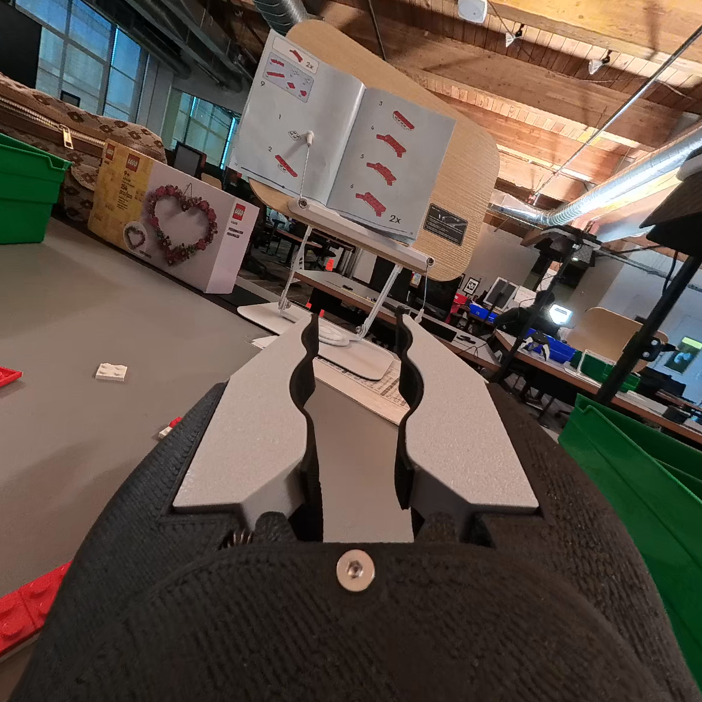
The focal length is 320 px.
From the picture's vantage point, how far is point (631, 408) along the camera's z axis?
1400 mm

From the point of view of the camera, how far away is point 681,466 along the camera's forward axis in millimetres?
304

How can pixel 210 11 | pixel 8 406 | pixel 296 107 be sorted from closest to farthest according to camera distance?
pixel 8 406, pixel 296 107, pixel 210 11

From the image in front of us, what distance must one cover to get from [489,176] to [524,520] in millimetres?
555

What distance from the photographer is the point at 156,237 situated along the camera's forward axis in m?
0.475

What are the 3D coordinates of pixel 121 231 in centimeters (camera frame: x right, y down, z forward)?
(-34.4, -18.1, 49.1)

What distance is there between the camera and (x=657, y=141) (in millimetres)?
3355

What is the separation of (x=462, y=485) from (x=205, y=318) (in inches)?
15.23

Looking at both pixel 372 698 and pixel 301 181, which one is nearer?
pixel 372 698

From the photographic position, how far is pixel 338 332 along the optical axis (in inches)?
20.51

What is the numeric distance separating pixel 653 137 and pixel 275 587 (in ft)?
17.054

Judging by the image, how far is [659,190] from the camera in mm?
3704

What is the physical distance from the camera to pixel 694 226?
15.76 inches

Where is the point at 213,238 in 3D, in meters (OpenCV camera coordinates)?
(-0.190, -0.157, 0.450)

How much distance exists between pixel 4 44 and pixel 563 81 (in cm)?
667.7

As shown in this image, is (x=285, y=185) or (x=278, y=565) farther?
(x=285, y=185)

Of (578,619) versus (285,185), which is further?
(285,185)

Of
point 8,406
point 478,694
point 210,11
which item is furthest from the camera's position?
point 210,11

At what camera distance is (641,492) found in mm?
205

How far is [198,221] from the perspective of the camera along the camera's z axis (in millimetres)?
451

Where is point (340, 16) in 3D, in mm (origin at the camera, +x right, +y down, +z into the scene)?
(-135, -4130, 3921)

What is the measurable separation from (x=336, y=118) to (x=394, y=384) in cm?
35.0

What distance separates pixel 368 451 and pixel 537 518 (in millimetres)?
222
